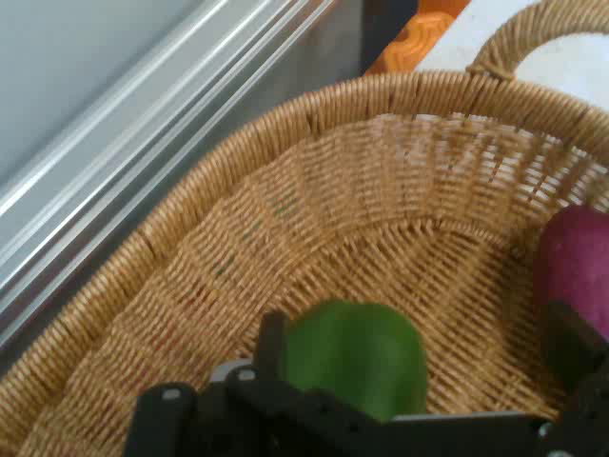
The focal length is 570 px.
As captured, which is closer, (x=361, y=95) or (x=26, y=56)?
(x=361, y=95)

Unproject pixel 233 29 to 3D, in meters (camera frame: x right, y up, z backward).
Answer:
(-0.049, 0.137, -0.399)

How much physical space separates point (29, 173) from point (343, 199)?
0.190 meters

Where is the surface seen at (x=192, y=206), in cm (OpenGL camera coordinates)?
(-5.0, 1.0, -25.6)

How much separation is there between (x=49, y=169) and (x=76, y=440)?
17.4 cm

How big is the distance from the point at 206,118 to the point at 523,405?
10.22 inches

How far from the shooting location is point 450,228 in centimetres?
30.9

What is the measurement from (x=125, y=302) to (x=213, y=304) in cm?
4.7

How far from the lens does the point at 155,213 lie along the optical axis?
246mm

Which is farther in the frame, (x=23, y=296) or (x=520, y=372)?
(x=23, y=296)

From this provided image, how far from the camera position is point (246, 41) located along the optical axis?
40.0cm

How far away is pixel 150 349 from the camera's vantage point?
10.20 inches

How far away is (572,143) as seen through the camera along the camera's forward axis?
0.270 meters

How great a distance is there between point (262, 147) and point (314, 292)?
0.264 feet

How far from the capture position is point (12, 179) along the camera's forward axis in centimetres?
34.7

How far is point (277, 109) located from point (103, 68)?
0.549 feet

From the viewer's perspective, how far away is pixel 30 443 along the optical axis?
22.1 cm

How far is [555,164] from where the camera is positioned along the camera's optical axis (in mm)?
282

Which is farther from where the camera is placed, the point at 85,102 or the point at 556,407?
the point at 85,102

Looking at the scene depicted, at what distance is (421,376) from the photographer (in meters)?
0.228

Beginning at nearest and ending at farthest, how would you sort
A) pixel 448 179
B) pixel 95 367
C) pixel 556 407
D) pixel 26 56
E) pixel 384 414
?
pixel 384 414 < pixel 95 367 < pixel 556 407 < pixel 448 179 < pixel 26 56

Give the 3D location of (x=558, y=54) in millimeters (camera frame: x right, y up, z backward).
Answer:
(163, 112, -375)

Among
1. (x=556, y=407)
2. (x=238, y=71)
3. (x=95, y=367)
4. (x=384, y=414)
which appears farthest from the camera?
(x=238, y=71)
